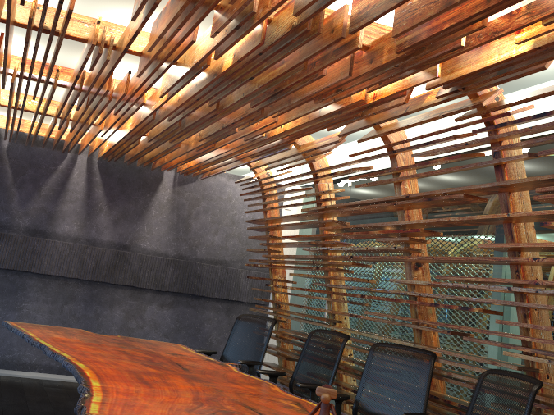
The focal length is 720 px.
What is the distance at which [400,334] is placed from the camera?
26.2 ft

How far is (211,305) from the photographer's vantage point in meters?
10.6

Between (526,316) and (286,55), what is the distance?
233 cm

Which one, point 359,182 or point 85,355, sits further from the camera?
point 359,182

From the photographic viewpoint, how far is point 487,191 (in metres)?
4.97

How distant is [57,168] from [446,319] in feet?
18.4

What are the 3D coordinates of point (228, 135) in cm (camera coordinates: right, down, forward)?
(-48, -72, 717)

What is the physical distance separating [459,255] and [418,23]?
3.97 metres

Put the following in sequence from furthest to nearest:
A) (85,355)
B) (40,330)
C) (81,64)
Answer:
(40,330) → (85,355) → (81,64)

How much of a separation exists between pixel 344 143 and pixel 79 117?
3894mm

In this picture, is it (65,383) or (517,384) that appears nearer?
(517,384)

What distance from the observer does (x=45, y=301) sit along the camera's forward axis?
32.2 feet

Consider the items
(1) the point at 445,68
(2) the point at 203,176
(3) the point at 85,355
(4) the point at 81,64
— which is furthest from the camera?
(2) the point at 203,176

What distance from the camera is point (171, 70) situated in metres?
5.69

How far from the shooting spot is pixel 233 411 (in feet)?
13.8

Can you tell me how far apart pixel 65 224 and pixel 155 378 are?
536cm

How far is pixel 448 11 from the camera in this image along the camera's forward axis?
3623mm

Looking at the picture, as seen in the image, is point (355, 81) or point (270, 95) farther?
point (270, 95)

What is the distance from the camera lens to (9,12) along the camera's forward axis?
435cm

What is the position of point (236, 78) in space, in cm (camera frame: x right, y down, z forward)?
(-29, -93, 512)

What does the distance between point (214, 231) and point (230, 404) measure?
6341mm

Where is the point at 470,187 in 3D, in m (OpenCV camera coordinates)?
(1.33, -0.14, 4.98)

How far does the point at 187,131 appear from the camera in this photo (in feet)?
23.9
